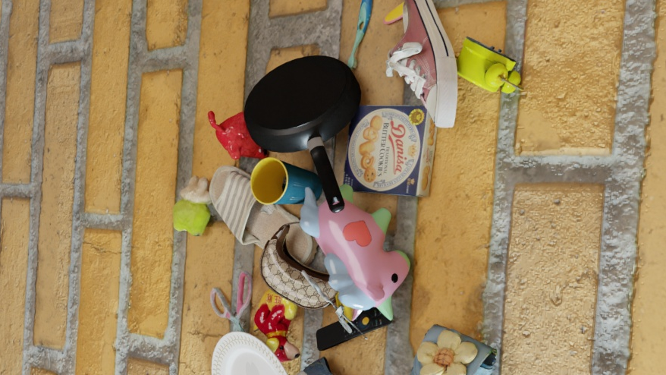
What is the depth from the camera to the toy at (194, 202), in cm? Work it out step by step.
Opposite edges: (205, 178), (188, 233)
Real span across the line of sight ≈ 11.5 cm
Apparent span = √((205 - 188)² + (233 - 178)²) = 58 px
Focal length ≈ 700 px
Depth = focal length × real span / apparent span = 700 × 11.5 / 58 = 138.8 cm
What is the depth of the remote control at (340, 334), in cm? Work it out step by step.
Opposite edges: (316, 342), (384, 315)
Real span across the line of sight ≈ 12.4 cm
Apparent span = √((384 - 316)² + (342 - 315)²) = 73 px
Depth = focal length × real span / apparent span = 700 × 12.4 / 73 = 118.9 cm
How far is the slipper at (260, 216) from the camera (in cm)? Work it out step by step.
Opposite edges: (211, 177), (310, 264)
Real span across the line of sight ≈ 24.1 cm
Apparent span = √((310 - 211)² + (264 - 177)²) = 132 px
Depth = focal length × real span / apparent span = 700 × 24.1 / 132 = 127.8 cm
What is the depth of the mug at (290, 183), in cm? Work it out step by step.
Opposite edges: (250, 181), (320, 181)
Real span across the line of sight ≈ 12.1 cm
Apparent span = 320 - 250 = 70 px
Depth = focal length × real span / apparent span = 700 × 12.1 / 70 = 121.0 cm
